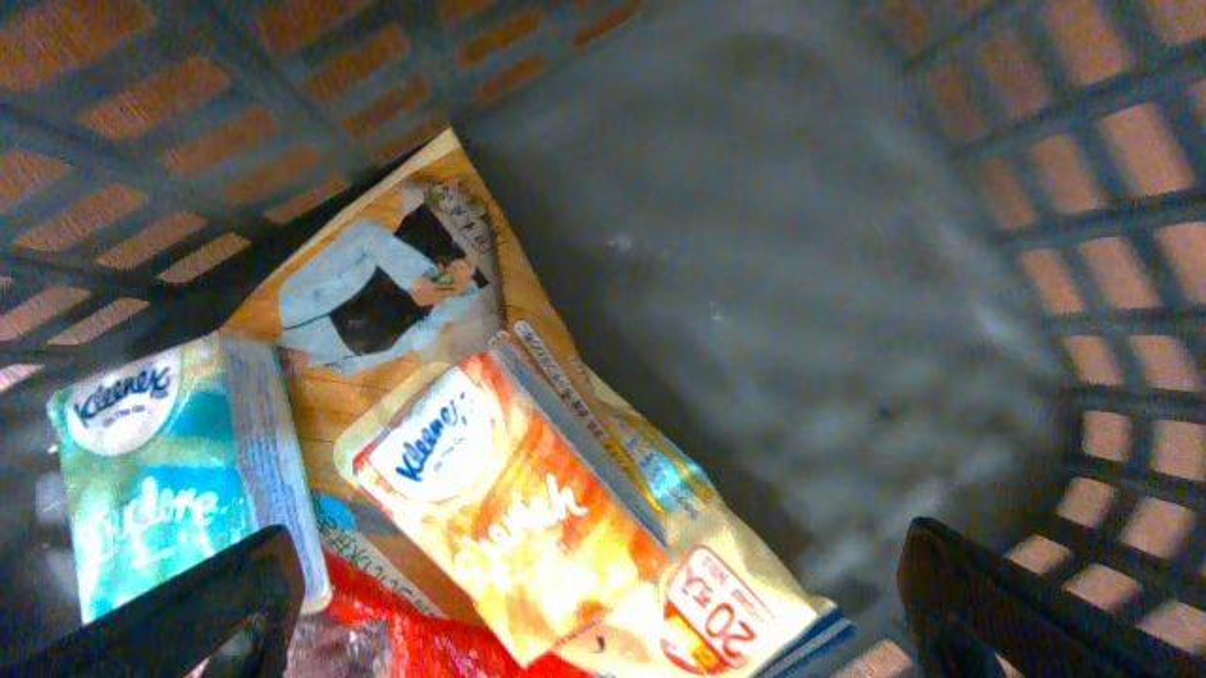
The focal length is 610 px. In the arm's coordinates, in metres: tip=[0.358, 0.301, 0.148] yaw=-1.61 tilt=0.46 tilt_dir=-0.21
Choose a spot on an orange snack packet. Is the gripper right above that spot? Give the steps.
Orange snack packet: pixel (566, 500)
Spot straight below the gripper: (580, 470)
Error right in the image ~ -0.003 m
Error up in the image ~ -0.007 m
Image right, in the arm's axes = (cos(yaw), sin(yaw)) = (cos(-1.61), sin(-1.61)) = (-0.039, -0.999)
Image up, in the arm's axes = (-sin(yaw), cos(yaw)) = (0.999, -0.039)
Move = error right * image right + error up * image up = -0.003 * (-0.039, -0.999) + (-0.007) * (0.999, -0.039) = (-0.007, 0.003) m
Goal = tip + move = (0.358, 0.301) + (-0.007, 0.003) = (0.351, 0.304) m
Length of the move = sqrt((-0.007)**2 + 0.003**2) = 0.008 m
Lined up (within 0.02 m)? 0.008 < 0.02, so yes
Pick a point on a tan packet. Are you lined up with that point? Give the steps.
Tan packet: pixel (389, 264)
Spot straight below the gripper: (580, 470)
Error right in the image ~ -0.056 m
Error up in the image ~ 0.055 m
Image right, in the arm's axes = (cos(yaw), sin(yaw)) = (cos(-1.61), sin(-1.61)) = (-0.039, -0.999)
Image up, in the arm's axes = (-sin(yaw), cos(yaw)) = (0.999, -0.039)
Move = error right * image right + error up * image up = -0.056 * (-0.039, -0.999) + 0.055 * (0.999, -0.039) = (0.057, 0.054) m
Goal = tip + move = (0.358, 0.301) + (0.057, 0.054) = (0.415, 0.355) m
Length of the move = sqrt(0.057**2 + 0.054**2) = 0.079 m
Lined up (within 0.02 m)? 0.079 >= 0.02, so no
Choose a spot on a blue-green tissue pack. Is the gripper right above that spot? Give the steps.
Blue-green tissue pack: pixel (161, 469)
Spot straight below the gripper: (580, 470)
Error right in the image ~ -0.100 m
Error up in the image ~ 0.001 m
Image right, in the arm's axes = (cos(yaw), sin(yaw)) = (cos(-1.61), sin(-1.61)) = (-0.039, -0.999)
Image up, in the arm's axes = (-sin(yaw), cos(yaw)) = (0.999, -0.039)
Move = error right * image right + error up * image up = -0.100 * (-0.039, -0.999) + 0.001 * (0.999, -0.039) = (0.005, 0.100) m
Goal = tip + move = (0.358, 0.301) + (0.005, 0.100) = (0.363, 0.401) m
Length of the move = sqrt(0.005**2 + 0.100**2) = 0.100 m
Lined up (within 0.02 m)? 0.100 >= 0.02, so no
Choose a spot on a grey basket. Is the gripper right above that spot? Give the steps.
Grey basket: pixel (1101, 225)
Spot straight below the gripper: (580, 470)
Error right in the image ~ 0.160 m
Error up in the image ~ 0.070 m
Image right, in the arm's axes = (cos(yaw), sin(yaw)) = (cos(-1.61), sin(-1.61)) = (-0.039, -0.999)
Image up, in the arm's axes = (-sin(yaw), cos(yaw)) = (0.999, -0.039)
Move = error right * image right + error up * image up = 0.160 * (-0.039, -0.999) + 0.070 * (0.999, -0.039) = (0.064, -0.163) m
Goal = tip + move = (0.358, 0.301) + (0.064, -0.163) = (0.422, 0.138) m
Length of the move = sqrt(0.064**2 + (-0.163)**2) = 0.175 m
Lined up (within 0.02 m)? 0.175 >= 0.02, so no
